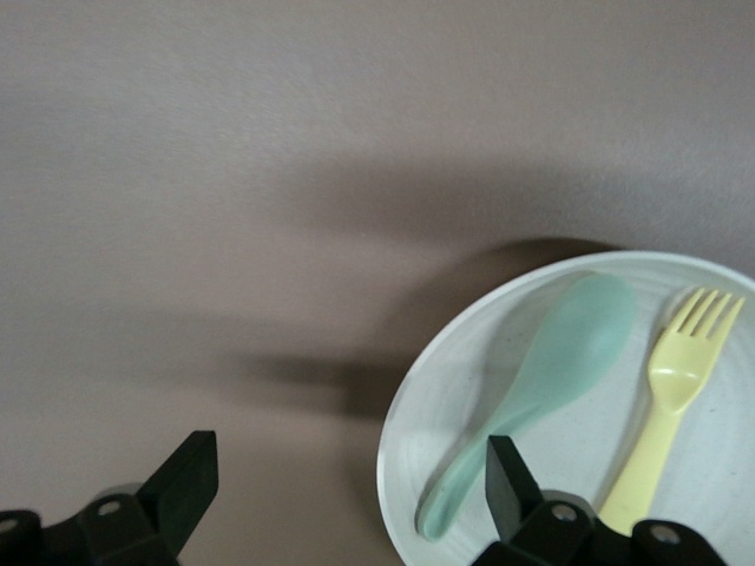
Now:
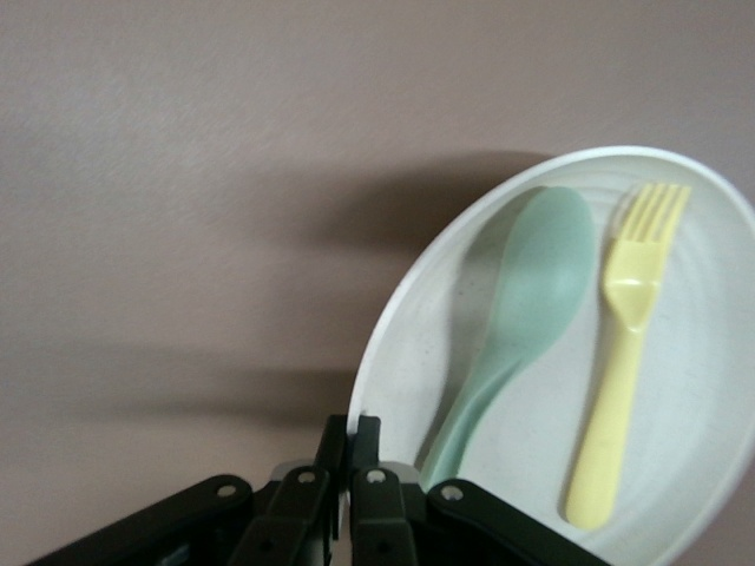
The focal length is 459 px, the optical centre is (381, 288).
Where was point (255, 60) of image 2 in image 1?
[428, 56]
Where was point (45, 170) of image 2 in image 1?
[231, 151]
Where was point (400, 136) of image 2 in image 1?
[555, 132]
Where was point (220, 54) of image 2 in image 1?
[397, 50]
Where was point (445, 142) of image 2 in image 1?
[598, 139]
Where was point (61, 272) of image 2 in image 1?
[234, 245]
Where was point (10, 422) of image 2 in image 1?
[177, 376]
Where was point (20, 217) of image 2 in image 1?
[205, 193]
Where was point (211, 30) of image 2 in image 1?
[392, 26]
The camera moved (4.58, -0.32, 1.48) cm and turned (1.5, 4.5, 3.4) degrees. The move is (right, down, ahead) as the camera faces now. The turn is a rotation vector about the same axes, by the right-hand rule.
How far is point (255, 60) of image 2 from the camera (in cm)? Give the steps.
Match in image 1: (428, 56)
Lens distortion: small
With the camera's turn undone = (428, 56) rotated by (-1.5, -4.5, -3.4) degrees = (378, 70)
Shift in x = 378 − 255 = 123 px
Pixels from centre = 378 − 381 = -3 px
Depth = (focal length × move right − pixels from centre × move ahead) ÷ shift = (459 × 4.58 − (-3) × 1.48) ÷ 123 = (2102.22 − (-4.44)) ÷ 123 = 2106.66 ÷ 123 = 17.1 cm
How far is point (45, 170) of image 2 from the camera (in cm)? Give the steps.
Match in image 1: (231, 151)
Lens distortion: small
With the camera's turn undone = (231, 151) rotated by (-1.5, -4.5, -3.4) degrees = (183, 170)
Shift in x = 183 − 45 = 138 px
Pixels from centre = 183 − 381 = -198 px
Depth = (focal length × move right − pixels from centre × move ahead) ÷ shift = (459 × 4.58 − (-198) × 1.48) ÷ 138 = (2102.22 − (-293.04)) ÷ 138 = 2395.26 ÷ 138 = 17.4 cm
